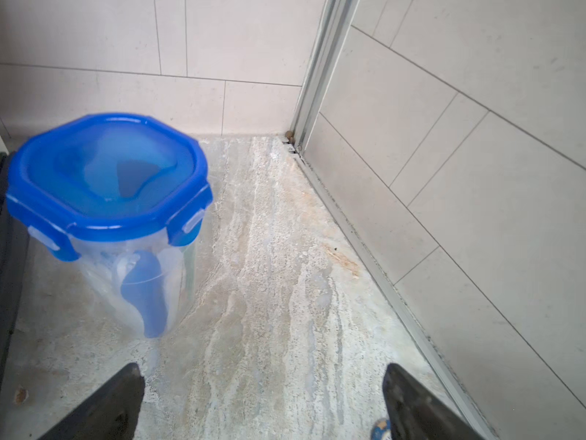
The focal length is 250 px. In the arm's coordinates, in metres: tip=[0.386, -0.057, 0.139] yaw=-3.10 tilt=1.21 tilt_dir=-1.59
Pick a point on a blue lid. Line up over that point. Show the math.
Blue lid: at (108, 171)
Going straight down, the gripper lands at: (226, 428)
Error right in the image ≈ -0.081 m
Error up in the image ≈ 0.087 m
Image right, in the arm's axes = (cos(yaw), sin(yaw)) = (cos(-3.10), sin(-3.10)) = (-0.999, -0.042)
Image up, in the arm's axes = (-sin(yaw), cos(yaw)) = (0.042, -0.999)
Move = error right · image right + error up · image up = -0.081 · (-0.999, -0.042) + 0.087 · (0.042, -0.999) = (0.085, -0.084) m
Target = tip + move = (0.386, -0.057) + (0.085, -0.084) = (0.471, -0.141) m
Length of the move = √(0.085² + (-0.084)²) = 0.120 m
Already lined up (within 0.02 m)? 0.120 ≥ 0.02, so no
